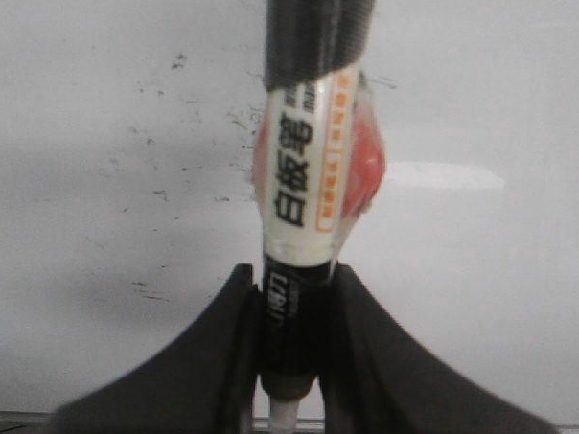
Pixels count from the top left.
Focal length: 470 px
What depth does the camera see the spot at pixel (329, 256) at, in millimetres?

Approx. 105 mm

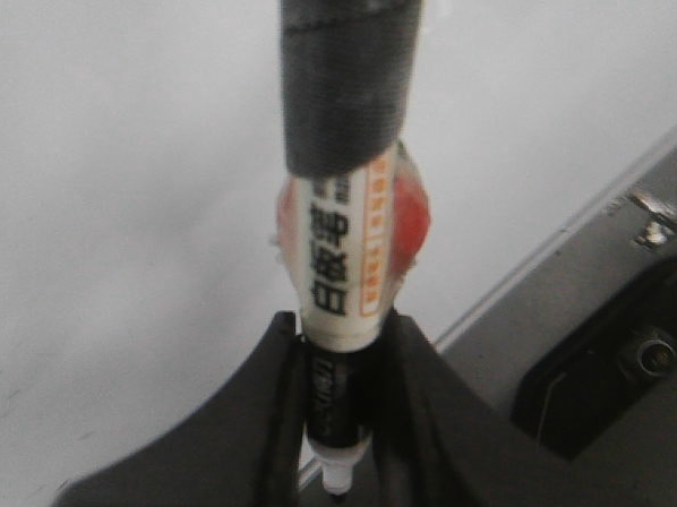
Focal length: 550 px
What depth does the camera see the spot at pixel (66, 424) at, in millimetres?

Approx. 235 mm

